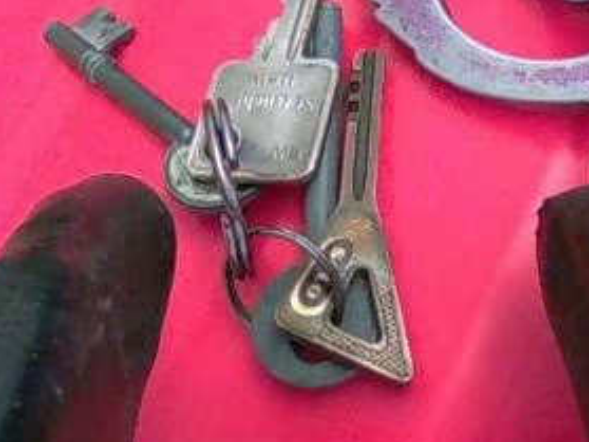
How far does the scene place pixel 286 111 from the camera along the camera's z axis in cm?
12.9

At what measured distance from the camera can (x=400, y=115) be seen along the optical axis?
131mm

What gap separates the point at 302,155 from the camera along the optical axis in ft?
0.408

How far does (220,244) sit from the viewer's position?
0.442ft

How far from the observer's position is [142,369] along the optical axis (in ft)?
0.296

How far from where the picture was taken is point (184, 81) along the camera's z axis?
15.5cm

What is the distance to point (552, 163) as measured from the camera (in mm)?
118

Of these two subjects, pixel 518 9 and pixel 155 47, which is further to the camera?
pixel 155 47

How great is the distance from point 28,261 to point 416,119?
7.1cm

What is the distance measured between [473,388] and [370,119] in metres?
0.043

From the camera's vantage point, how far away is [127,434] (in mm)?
85

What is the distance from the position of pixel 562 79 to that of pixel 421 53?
0.88 inches

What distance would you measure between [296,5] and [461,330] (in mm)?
61

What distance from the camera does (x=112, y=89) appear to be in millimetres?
154

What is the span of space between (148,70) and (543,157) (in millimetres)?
77

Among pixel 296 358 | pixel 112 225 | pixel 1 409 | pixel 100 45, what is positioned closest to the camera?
pixel 1 409

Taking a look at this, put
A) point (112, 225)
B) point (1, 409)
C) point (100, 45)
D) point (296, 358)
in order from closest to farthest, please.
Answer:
1. point (1, 409)
2. point (112, 225)
3. point (296, 358)
4. point (100, 45)

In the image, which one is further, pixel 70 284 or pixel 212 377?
pixel 212 377

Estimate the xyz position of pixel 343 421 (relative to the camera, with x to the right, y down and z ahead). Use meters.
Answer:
(0.007, 0.028, 0.116)

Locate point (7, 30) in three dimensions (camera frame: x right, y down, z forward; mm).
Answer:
(-61, -40, 182)

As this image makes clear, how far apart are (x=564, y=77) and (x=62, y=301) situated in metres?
0.075

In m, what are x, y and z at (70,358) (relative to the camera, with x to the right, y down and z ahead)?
(-0.017, 0.011, 0.066)
